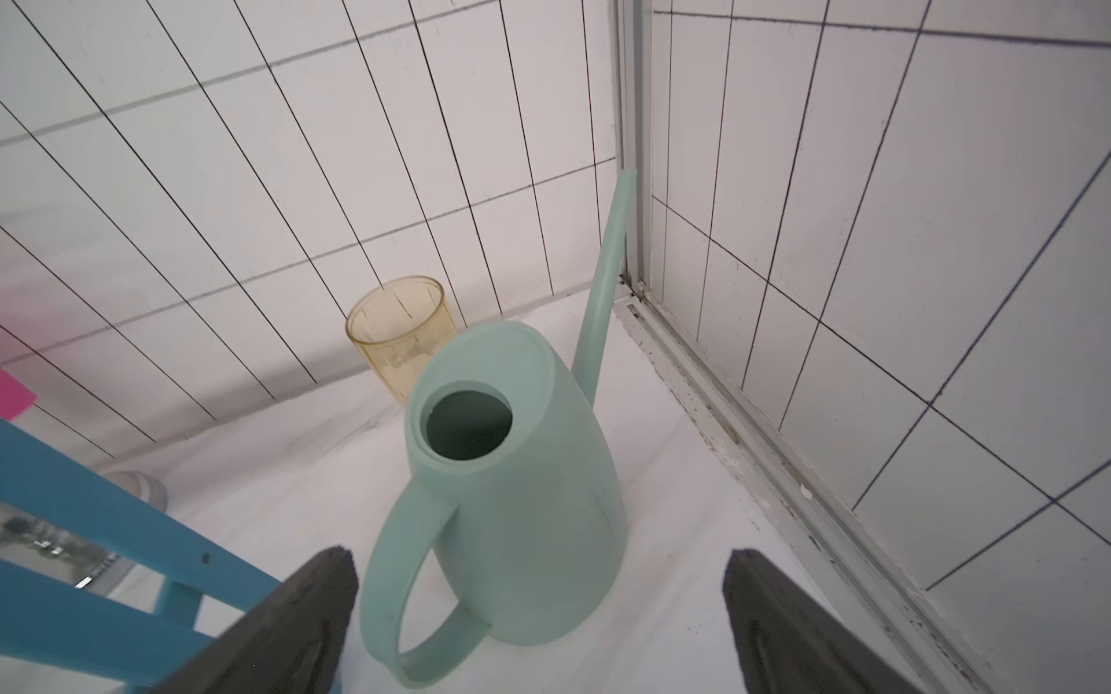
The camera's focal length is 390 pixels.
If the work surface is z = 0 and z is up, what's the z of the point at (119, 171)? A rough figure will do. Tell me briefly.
It's 25 centimeters up.
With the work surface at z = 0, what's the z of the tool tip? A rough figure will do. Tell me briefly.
The drop is 21 centimeters.
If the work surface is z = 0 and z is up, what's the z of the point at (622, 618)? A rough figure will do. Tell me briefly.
Its height is 0 centimeters.
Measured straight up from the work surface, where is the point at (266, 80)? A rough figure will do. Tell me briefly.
It's 28 centimeters up.
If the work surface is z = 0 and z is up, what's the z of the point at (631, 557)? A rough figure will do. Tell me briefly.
It's 0 centimeters up.
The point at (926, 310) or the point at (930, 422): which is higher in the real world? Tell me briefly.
It's the point at (926, 310).
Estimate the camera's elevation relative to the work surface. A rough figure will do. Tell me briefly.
It's 31 centimeters up.
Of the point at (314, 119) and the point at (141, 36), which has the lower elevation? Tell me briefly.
The point at (314, 119) is lower.
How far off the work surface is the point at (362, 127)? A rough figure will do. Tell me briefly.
Its height is 23 centimeters.
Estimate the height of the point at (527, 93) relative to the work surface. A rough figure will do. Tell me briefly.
Its height is 22 centimeters.
